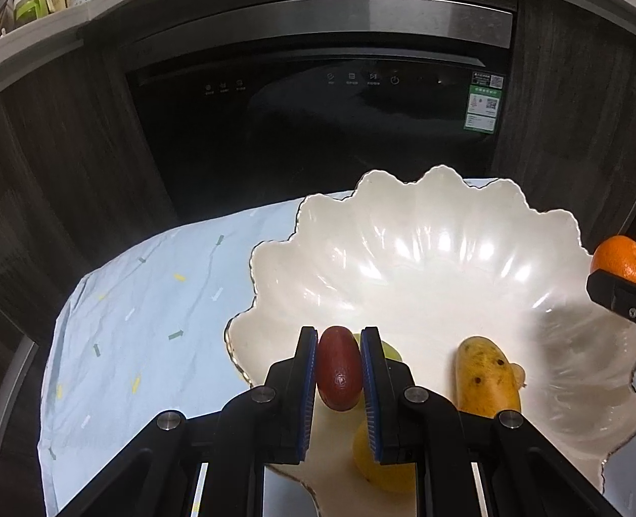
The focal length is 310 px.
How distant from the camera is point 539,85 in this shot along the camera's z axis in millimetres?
277

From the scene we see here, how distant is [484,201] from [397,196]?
79 mm

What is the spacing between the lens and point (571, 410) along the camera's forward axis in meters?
0.142

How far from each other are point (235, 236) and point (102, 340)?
17.6cm

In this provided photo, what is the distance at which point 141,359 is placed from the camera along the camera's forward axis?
0.227 metres

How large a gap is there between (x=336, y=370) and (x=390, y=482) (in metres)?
0.079

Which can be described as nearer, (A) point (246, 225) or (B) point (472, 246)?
(B) point (472, 246)

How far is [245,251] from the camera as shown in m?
0.302

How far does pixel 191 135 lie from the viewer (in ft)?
1.541

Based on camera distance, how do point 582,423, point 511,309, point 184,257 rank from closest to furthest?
1. point 582,423
2. point 511,309
3. point 184,257

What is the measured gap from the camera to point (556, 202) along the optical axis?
39.0cm

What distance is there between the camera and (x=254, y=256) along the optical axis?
20.3cm

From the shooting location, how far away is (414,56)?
0.308 meters

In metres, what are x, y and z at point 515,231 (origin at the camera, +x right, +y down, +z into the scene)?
(0.171, -0.023, 0.231)

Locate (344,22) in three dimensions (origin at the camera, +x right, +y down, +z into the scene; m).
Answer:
(0.026, -0.282, 0.294)

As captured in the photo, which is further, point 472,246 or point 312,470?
point 472,246

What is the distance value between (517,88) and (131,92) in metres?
0.600

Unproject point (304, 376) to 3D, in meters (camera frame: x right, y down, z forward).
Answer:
(-0.004, 0.034, 0.085)

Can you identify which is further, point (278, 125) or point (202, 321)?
point (278, 125)

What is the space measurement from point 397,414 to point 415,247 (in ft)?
0.672

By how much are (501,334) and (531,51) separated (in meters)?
0.336

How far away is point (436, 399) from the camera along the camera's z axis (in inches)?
2.77

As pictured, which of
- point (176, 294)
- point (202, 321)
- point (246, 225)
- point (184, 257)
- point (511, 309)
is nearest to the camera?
point (511, 309)
